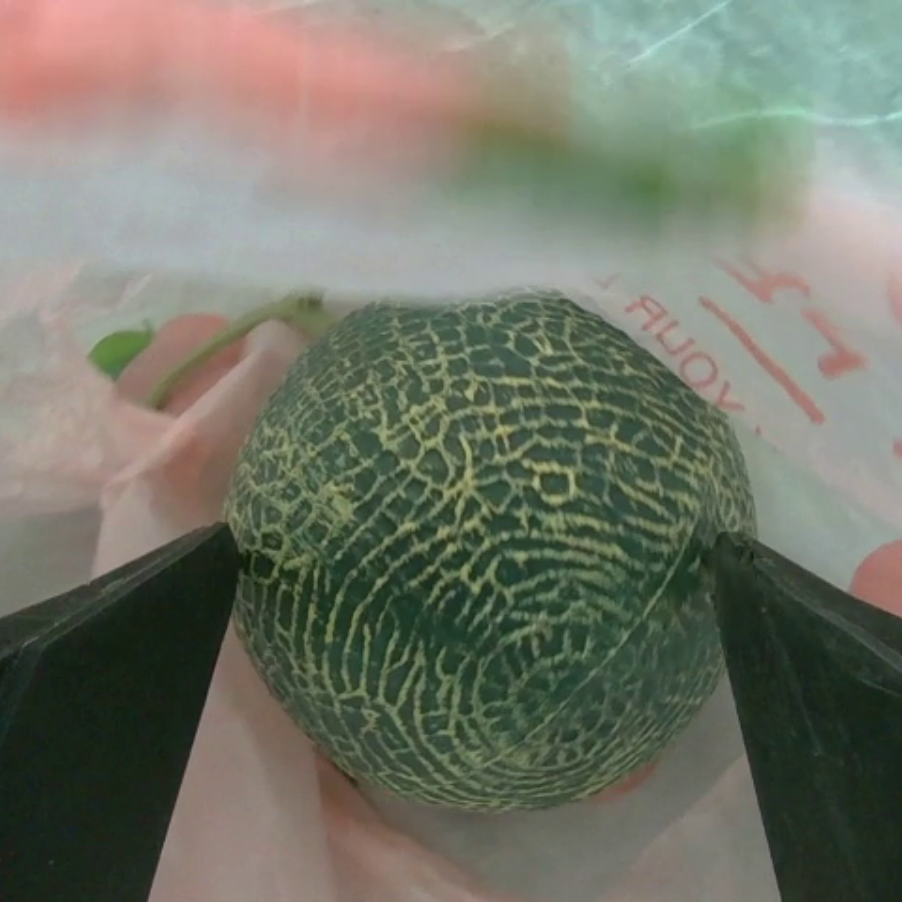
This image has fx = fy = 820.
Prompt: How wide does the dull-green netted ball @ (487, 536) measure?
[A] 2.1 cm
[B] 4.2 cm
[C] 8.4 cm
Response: C

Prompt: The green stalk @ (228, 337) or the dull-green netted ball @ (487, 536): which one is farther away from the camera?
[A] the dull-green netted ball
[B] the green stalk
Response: B

